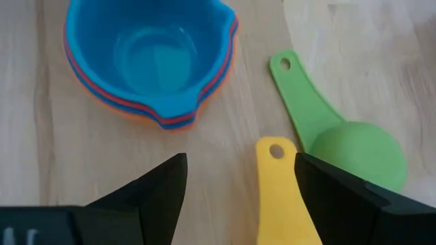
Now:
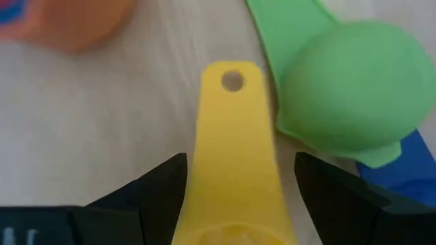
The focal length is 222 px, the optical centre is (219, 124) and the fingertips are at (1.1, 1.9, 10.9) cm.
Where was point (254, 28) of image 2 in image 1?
[287, 117]
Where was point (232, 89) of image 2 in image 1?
[277, 157]
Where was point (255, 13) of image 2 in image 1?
[289, 107]
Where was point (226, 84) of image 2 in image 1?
[273, 153]
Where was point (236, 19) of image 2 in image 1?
[275, 110]
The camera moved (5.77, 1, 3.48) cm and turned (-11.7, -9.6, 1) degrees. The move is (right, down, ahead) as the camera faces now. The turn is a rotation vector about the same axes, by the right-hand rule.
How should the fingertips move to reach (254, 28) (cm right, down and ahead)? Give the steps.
In image 1: (287, 117)
Lens distortion: small
With the camera's turn undone = (287, 117) rotated by (11.7, 9.6, -1) degrees = (333, 67)
Disparity in x = 333 - 254 = 79 px
Pixels from centre = 333 - 219 = 114 px
Depth = (focal length · move right - pixels from centre · move ahead) / disparity = (222 · 5.77 - 114 · 3.48) / 79 = (1280.94 - 396.72) / 79 = 884.22 / 79 = 11.2 cm
Right of the camera = (x - centre x) · depth / focal length = (254 - 219) · 11.2 / 222 = 1.8 cm
Down from the camera = (y - centre y) · depth / focal length = (28 - 124) · 11.2 / 222 = -4.8 cm
From the fingertips = (right, down, depth) - fingertips = (1.8, -4.8, 11.2) - (1.1, 1.9, 10.9) = (0.7, -6.7, 0.3) cm
Between the fingers? no
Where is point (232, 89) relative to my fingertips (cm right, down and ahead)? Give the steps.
In image 1: (277, 157)
Lens distortion: small
With the camera's turn undone = (277, 157) rotated by (11.7, 9.6, -1) degrees = (319, 111)
Disparity in x = 319 - 232 = 87 px
Pixels from centre = 319 - 219 = 100 px
Depth = (focal length · move right - pixels from centre · move ahead) / disparity = (222 · 5.77 - 100 · 3.48) / 87 = (1280.94 - 348) / 87 = 932.94 / 87 = 10.7 cm
Right of the camera = (x - centre x) · depth / focal length = (232 - 219) · 10.7 / 222 = 0.6 cm
Down from the camera = (y - centre y) · depth / focal length = (89 - 124) · 10.7 / 222 = -1.7 cm
From the fingertips = (right, down, depth) - fingertips = (0.6, -1.7, 10.7) - (1.1, 1.9, 10.9) = (-0.5, -3.6, -0.2) cm
Between the fingers? no
